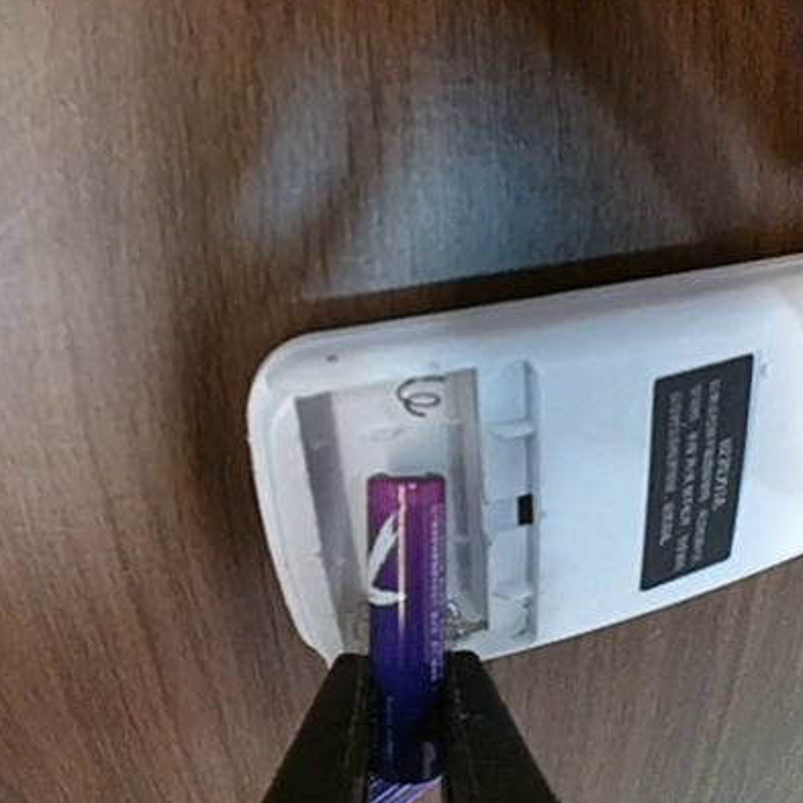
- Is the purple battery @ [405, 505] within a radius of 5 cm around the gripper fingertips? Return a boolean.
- True
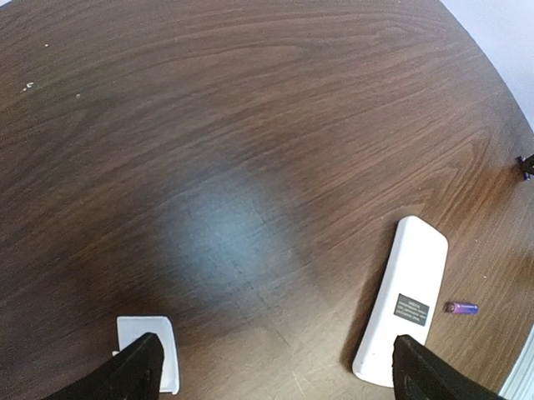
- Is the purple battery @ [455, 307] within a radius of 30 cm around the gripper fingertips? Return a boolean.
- True
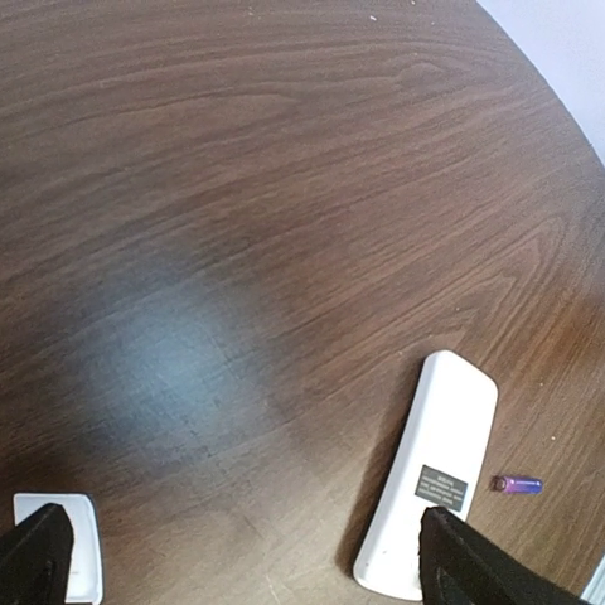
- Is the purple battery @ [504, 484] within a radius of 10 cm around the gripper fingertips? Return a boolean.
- False
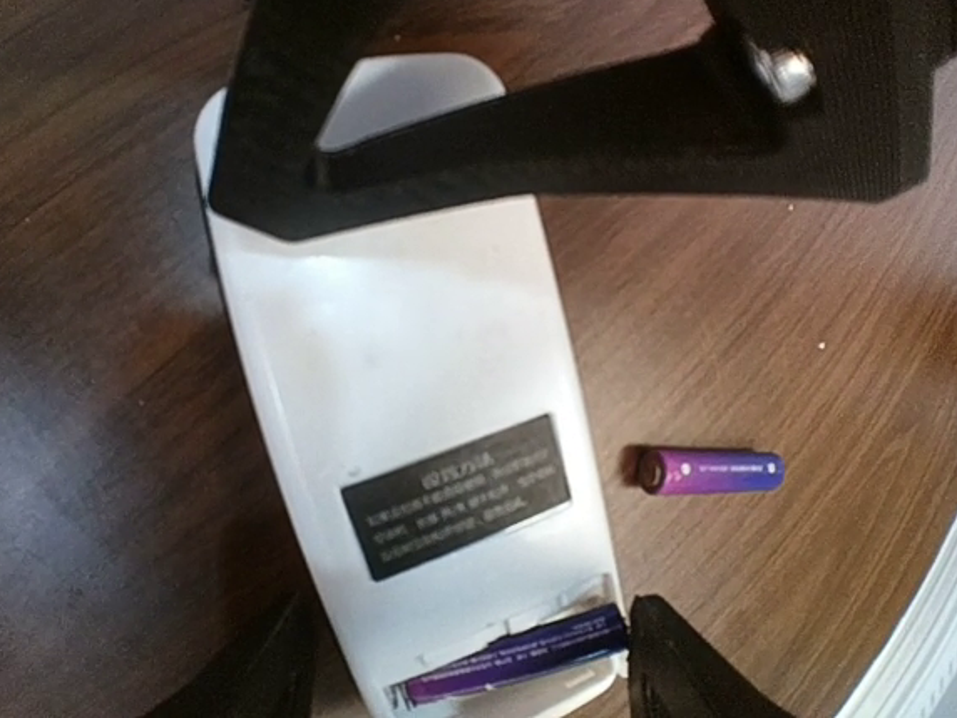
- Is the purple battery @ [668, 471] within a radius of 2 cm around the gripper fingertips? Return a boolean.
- False
